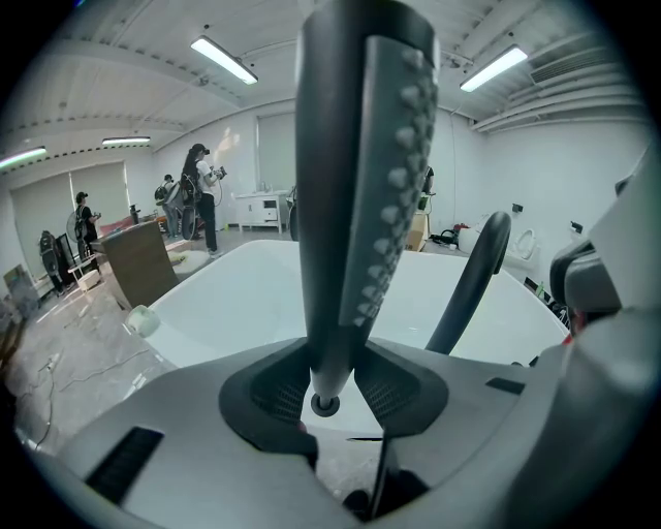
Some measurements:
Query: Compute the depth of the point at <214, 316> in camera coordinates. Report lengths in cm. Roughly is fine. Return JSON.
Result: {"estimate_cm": 68}
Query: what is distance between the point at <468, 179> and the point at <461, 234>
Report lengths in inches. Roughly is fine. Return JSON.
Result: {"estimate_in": 74}
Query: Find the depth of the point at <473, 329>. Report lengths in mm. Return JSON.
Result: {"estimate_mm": 859}
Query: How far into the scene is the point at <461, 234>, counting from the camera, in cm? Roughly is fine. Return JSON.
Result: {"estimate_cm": 359}
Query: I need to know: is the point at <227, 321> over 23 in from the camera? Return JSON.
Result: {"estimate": true}
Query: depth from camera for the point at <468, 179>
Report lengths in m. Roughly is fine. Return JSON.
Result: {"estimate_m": 3.58}
